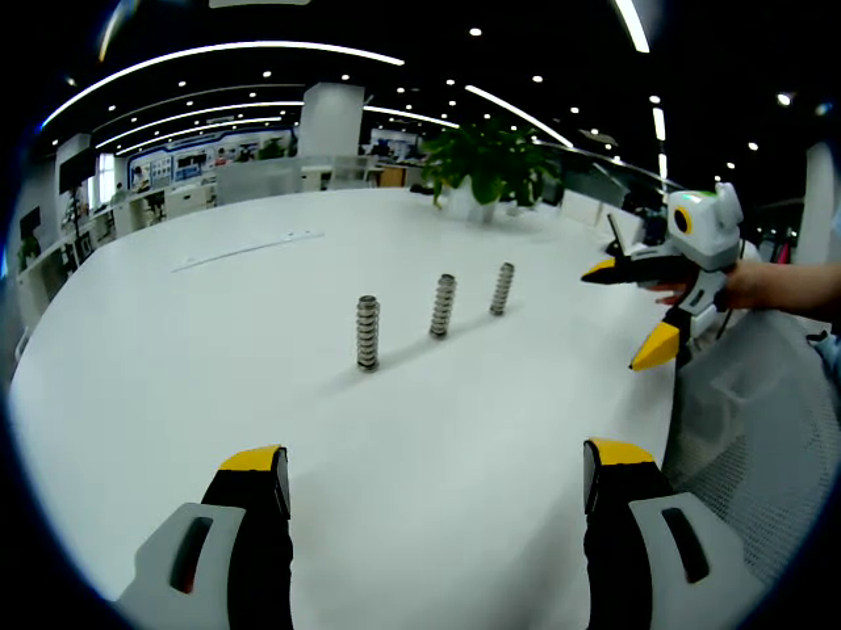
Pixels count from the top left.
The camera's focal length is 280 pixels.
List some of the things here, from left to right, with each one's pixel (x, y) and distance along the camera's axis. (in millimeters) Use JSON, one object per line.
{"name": "green potted plant", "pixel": [272, 150], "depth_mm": 2289}
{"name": "gray mesh chair", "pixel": [348, 172], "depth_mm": 2707}
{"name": "metal spring", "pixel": [368, 307], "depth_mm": 177}
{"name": "metal spring", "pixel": [446, 290], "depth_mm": 227}
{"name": "green potted plant", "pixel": [484, 166], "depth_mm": 587}
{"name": "metal spring", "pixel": [506, 273], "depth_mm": 277}

